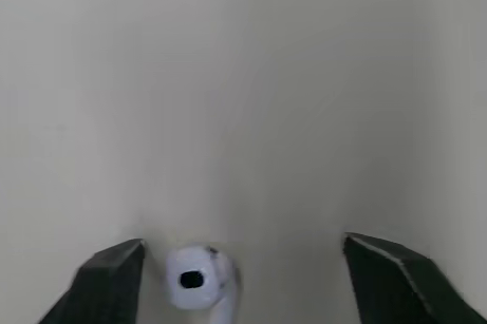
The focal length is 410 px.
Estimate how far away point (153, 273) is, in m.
0.110
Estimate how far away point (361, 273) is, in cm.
9.3
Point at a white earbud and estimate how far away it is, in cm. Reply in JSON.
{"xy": [200, 271], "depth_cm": 10.4}
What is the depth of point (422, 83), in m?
0.098
